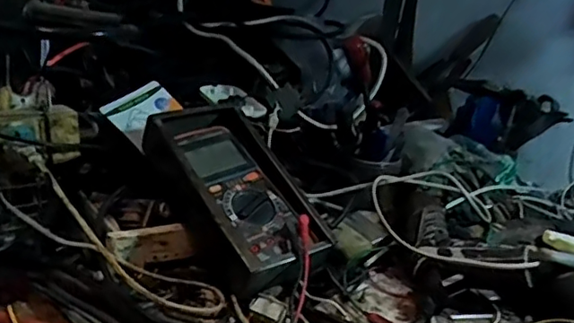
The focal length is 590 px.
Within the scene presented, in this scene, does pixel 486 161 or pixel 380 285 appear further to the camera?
pixel 486 161

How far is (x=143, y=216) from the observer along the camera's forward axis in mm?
604

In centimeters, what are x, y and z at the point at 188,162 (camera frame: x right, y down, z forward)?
(-9.7, 0.1, 58.2)

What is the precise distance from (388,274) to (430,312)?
9.6 centimetres

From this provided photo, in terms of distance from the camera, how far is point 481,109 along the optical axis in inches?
34.96

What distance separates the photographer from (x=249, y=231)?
1.817ft

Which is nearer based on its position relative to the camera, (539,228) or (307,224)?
(307,224)

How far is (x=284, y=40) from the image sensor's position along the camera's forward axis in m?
0.95

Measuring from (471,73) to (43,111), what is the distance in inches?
33.62

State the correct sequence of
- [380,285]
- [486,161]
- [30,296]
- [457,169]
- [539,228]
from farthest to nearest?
[486,161] → [457,169] → [539,228] → [380,285] → [30,296]

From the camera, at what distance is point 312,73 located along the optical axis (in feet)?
2.95

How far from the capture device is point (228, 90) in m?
0.85

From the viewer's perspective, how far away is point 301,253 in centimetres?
54.0

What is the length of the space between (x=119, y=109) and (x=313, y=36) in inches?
14.50

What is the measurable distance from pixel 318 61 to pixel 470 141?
0.26 meters

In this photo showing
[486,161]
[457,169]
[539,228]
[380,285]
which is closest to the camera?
[380,285]

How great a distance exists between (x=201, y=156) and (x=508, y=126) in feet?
1.86

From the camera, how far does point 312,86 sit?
2.934 ft

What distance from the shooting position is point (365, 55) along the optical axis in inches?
35.77

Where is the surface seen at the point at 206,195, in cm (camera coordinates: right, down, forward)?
(-7.6, 3.2, 55.5)

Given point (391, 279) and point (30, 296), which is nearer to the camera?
point (30, 296)

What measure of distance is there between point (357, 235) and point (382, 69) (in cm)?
32.6

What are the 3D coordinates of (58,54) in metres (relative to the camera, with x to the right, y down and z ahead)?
(-0.256, -0.120, 0.660)
